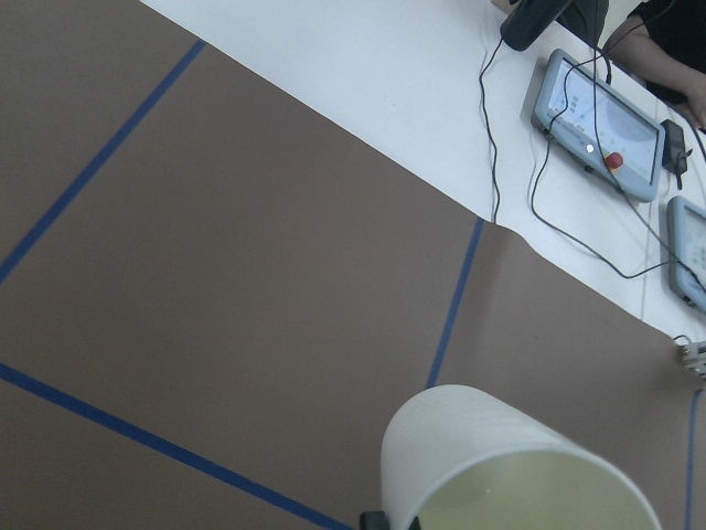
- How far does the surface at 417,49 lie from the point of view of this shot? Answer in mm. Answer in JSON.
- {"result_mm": 876}
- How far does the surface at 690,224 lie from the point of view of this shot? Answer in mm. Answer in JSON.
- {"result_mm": 963}
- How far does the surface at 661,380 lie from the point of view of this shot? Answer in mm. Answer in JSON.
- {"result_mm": 652}
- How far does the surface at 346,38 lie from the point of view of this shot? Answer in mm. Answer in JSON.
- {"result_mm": 825}
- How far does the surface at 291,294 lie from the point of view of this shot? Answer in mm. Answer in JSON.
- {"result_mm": 512}
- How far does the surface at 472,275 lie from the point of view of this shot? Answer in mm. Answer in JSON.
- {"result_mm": 604}
